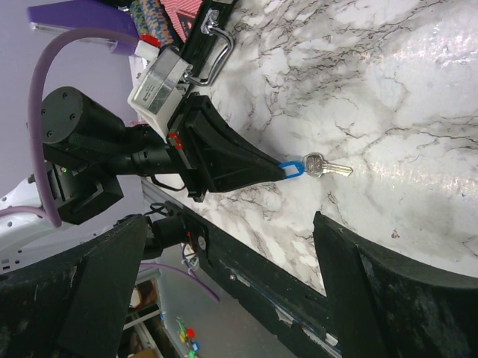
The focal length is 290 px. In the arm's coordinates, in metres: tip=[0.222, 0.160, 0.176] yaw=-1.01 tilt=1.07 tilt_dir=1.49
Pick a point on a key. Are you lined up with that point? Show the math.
Key: at (316, 165)
Where the gripper would land if lowered straight down: (398, 167)
Gap right in the picture ≈ -0.084 m
Gap up in the picture ≈ -0.017 m
Picture right, in the arm's axes = (cos(yaw), sin(yaw)) = (cos(-1.01), sin(-1.01)) = (0.532, -0.847)
Picture up, in the arm's axes = (-sin(yaw), cos(yaw)) = (0.847, 0.532)
Move = gap right × picture right + gap up × picture up = -0.084 × (0.532, -0.847) + (-0.017) × (0.847, 0.532) = (-0.059, 0.062) m
Target = tip + move = (0.222, 0.160) + (-0.059, 0.062) = (0.163, 0.222) m
Length of the move = √((-0.059)² + 0.062²) = 0.086 m
Lined up (within 0.02 m)? 0.086 ≥ 0.02, so no
